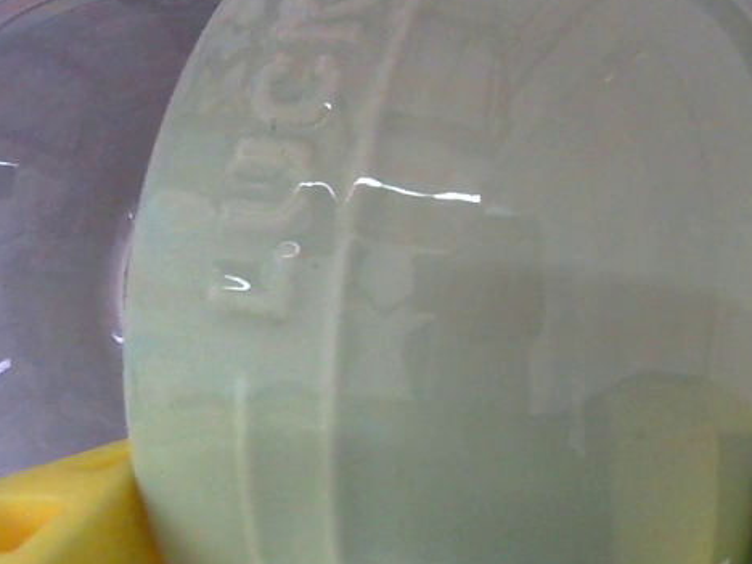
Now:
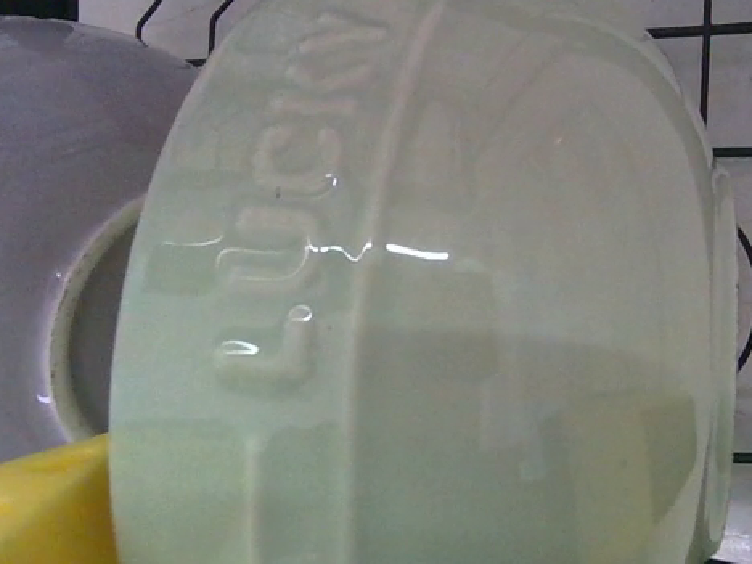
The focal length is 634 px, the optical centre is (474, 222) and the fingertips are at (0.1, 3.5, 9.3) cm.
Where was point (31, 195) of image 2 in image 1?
[118, 139]
